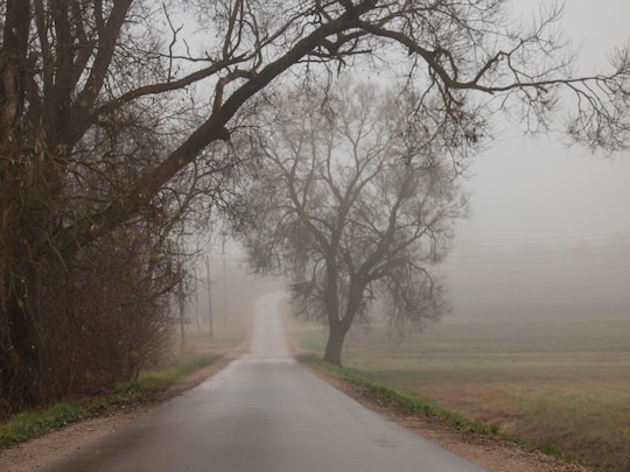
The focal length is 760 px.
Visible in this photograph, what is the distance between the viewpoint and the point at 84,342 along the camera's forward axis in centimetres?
1655

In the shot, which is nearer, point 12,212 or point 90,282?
point 12,212

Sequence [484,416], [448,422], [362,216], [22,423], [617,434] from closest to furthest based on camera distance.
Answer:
[22,423] < [448,422] < [617,434] < [484,416] < [362,216]

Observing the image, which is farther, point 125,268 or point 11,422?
point 125,268

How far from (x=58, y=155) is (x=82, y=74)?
3.22 meters

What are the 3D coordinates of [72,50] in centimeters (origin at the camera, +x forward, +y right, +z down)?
(1388, -441, -338)

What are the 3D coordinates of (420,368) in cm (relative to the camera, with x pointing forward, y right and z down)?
(4202, 586, 738)

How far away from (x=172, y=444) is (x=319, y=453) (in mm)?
2062

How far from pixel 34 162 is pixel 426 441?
25.1ft

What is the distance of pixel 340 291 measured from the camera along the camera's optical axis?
145 feet

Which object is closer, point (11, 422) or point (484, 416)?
point (11, 422)

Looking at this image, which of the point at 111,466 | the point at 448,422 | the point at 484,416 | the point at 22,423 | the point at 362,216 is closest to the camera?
the point at 111,466

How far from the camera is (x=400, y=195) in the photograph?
4098 centimetres

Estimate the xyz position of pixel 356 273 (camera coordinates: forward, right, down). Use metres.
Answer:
(42.63, 2.33, 2.10)

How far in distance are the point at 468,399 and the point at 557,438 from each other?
8513mm

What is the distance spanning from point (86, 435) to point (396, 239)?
3201 cm

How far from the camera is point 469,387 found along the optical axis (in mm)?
29740

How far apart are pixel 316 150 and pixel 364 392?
78.0 feet

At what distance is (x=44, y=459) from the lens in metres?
8.78

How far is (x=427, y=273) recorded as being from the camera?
135 ft

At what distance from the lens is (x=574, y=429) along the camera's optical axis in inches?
684

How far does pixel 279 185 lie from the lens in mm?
41027

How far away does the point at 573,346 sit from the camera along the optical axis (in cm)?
5841
